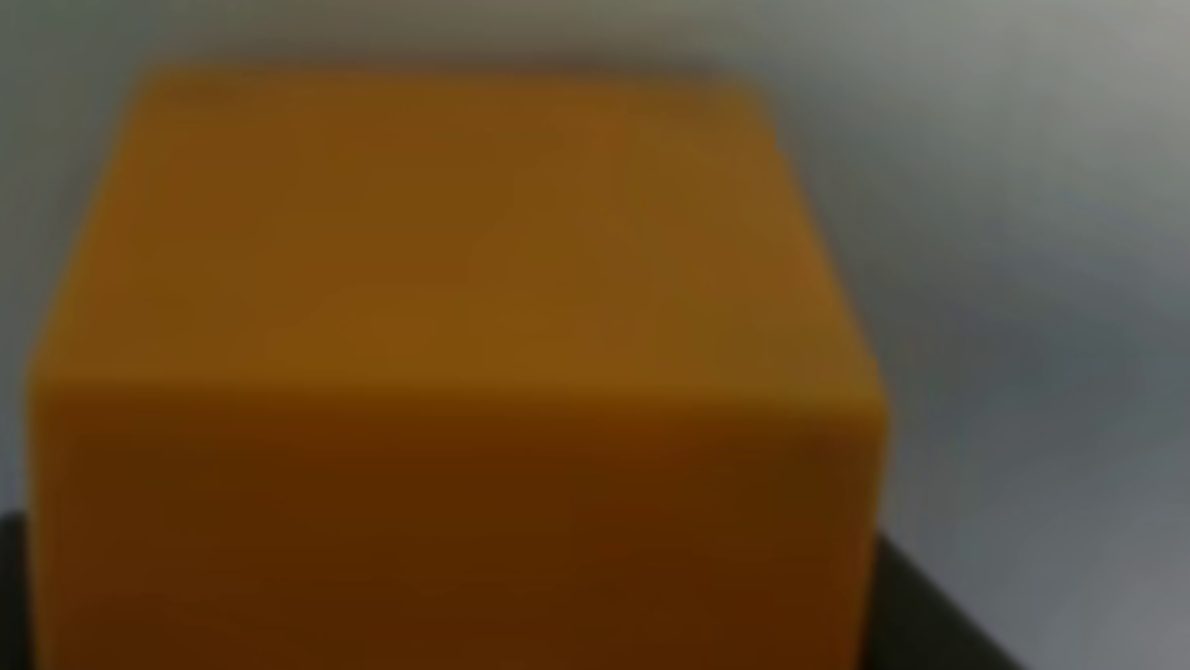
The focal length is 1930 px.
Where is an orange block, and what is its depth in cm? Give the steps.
Pixel: (451, 454)
Opposite edges: (33, 467), (882, 467)
Apparent size = 882 - 33 = 849 px
True size ~ 4.0 cm
Depth = focal length * true size / apparent size = 1930 * 4.0 / 849 = 9.1 cm
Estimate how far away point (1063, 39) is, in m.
0.126
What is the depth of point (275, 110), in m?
0.119
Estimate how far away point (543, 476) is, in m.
0.090
